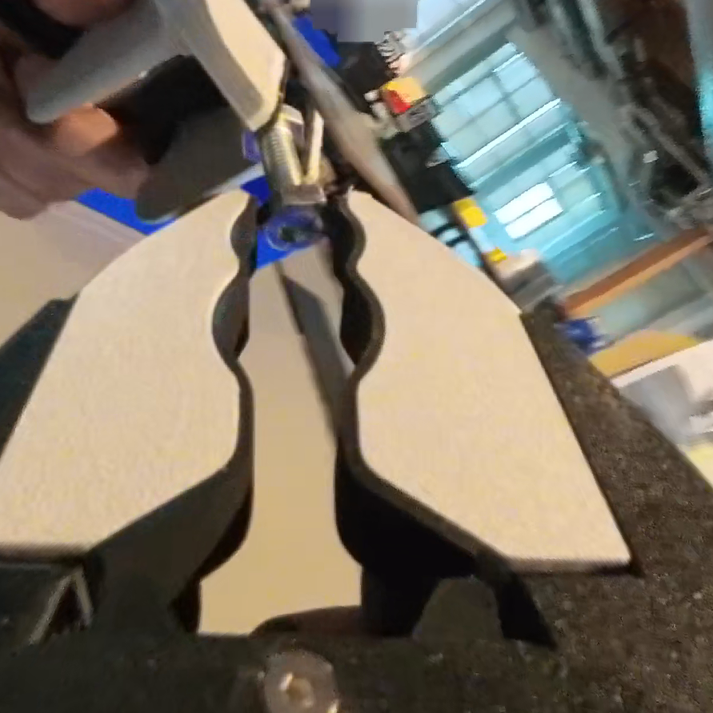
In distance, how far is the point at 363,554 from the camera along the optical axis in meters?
0.081

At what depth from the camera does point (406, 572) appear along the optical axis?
7.7 cm

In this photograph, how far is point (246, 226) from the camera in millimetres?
113

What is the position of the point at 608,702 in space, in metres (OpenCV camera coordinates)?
(0.018, 0.024, 0.056)

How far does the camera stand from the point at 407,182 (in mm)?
3385

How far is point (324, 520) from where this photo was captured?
24.51 inches

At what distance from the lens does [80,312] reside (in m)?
0.088

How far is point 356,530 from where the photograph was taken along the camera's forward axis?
0.078m

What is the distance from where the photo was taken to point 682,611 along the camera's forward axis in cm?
6.6

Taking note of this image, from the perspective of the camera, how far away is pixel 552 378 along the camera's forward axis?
86 mm
